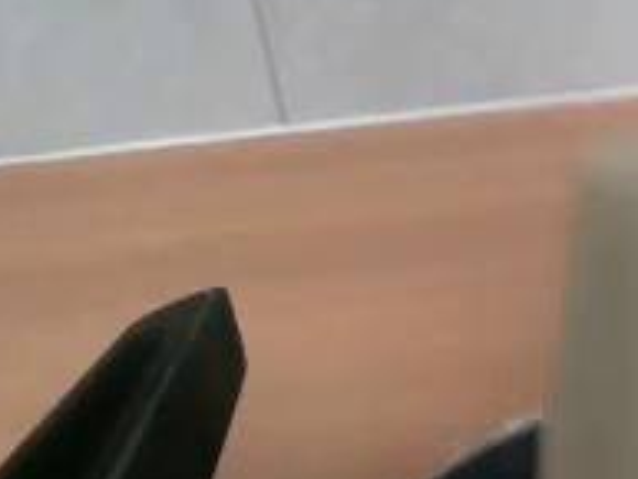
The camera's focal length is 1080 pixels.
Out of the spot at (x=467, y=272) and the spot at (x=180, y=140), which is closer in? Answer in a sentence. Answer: In this photo, of the spot at (x=467, y=272) and the spot at (x=180, y=140), the one closer to the camera is the spot at (x=467, y=272).
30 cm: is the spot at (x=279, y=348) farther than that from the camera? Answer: Yes
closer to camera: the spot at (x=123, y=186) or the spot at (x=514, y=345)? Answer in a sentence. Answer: Between the spot at (x=123, y=186) and the spot at (x=514, y=345), the one that comes first in depth is the spot at (x=514, y=345).
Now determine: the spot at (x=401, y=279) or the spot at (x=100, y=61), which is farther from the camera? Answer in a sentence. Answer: Of the spot at (x=401, y=279) and the spot at (x=100, y=61), the one with the larger depth is the spot at (x=100, y=61).
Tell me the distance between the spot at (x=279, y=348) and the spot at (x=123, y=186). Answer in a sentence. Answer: The spot at (x=123, y=186) lies at a distance from the spot at (x=279, y=348) of about 16.6 cm.
